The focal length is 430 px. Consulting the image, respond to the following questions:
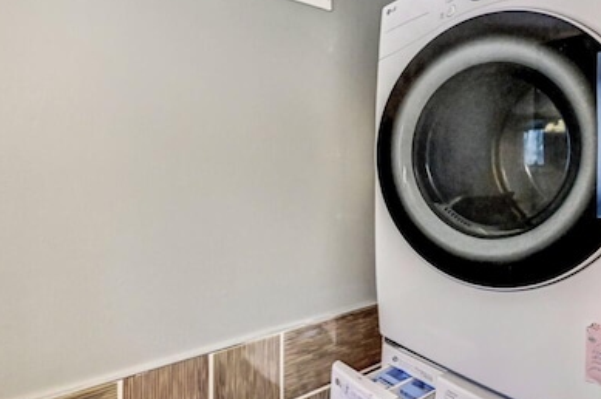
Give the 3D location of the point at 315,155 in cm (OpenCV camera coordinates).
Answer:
(5, -14, 130)

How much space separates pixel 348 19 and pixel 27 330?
3.95ft

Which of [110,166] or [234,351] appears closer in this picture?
[110,166]

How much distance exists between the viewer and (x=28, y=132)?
0.85 m

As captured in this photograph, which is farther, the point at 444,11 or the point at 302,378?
the point at 302,378

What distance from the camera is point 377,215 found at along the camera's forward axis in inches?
48.2

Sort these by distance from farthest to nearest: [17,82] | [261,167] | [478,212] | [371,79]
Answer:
[371,79] > [261,167] > [478,212] > [17,82]

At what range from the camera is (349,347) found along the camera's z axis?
55.8 inches

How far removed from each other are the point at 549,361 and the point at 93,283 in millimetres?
953

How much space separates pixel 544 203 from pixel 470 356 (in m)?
0.39

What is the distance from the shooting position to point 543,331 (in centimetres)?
87

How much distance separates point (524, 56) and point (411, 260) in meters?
0.56

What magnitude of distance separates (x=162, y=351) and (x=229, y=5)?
89cm

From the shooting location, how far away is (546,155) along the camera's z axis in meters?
0.88

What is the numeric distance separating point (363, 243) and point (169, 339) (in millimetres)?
685

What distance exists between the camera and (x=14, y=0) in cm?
81

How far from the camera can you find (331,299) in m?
1.37

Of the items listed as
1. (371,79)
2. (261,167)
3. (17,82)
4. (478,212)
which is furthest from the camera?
(371,79)

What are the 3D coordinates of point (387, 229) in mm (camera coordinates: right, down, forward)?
(241, 81, 1195)

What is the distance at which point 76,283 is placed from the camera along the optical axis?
922mm

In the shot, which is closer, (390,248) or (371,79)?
(390,248)

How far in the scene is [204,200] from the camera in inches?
42.7

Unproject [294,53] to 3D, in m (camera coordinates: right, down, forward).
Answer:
(-0.02, -0.43, 1.23)
